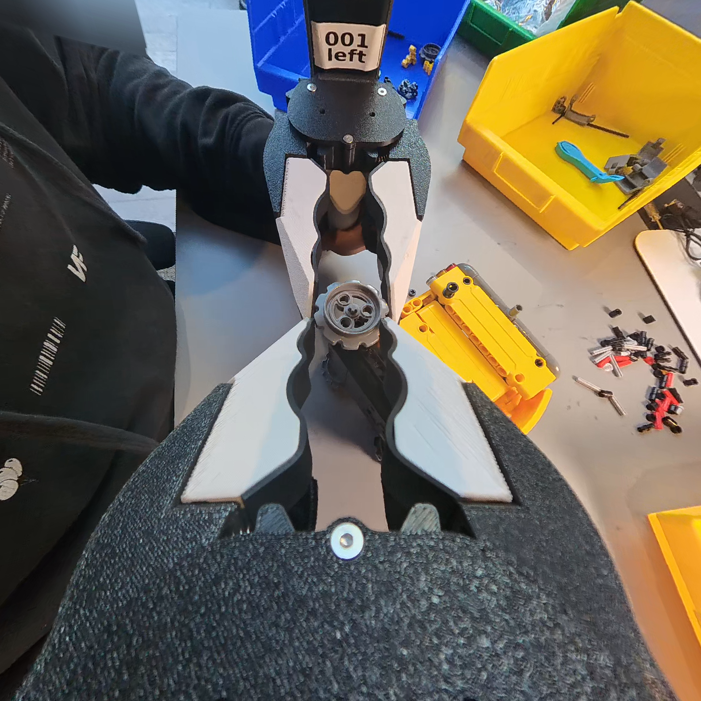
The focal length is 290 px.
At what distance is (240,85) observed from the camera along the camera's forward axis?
0.410 meters

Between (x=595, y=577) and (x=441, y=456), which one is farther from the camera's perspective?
(x=441, y=456)

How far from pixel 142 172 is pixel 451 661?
409mm

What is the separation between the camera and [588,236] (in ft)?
1.035

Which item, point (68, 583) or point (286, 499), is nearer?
point (286, 499)

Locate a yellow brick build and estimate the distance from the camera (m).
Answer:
[482,341], 0.175 m

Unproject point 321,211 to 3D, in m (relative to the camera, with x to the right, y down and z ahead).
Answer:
(-0.018, -0.083, 0.176)

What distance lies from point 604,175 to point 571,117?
0.132 meters

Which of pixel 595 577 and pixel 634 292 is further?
pixel 634 292

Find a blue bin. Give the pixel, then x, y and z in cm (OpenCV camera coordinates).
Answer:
[273,57], at (-9.5, -36.1, 36.2)

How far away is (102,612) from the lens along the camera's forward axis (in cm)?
4.6

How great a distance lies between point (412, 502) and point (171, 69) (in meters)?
2.124

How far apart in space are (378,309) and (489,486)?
0.102 m

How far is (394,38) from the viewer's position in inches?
19.22

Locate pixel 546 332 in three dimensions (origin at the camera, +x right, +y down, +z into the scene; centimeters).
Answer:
(20.8, -1.9, 31.3)

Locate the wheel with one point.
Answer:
(351, 314)

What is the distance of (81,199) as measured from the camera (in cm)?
21.8

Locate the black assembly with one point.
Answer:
(364, 390)

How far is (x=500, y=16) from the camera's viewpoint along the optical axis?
17.40 inches

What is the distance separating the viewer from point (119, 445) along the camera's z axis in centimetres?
18.7

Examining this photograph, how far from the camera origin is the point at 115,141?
27.6cm
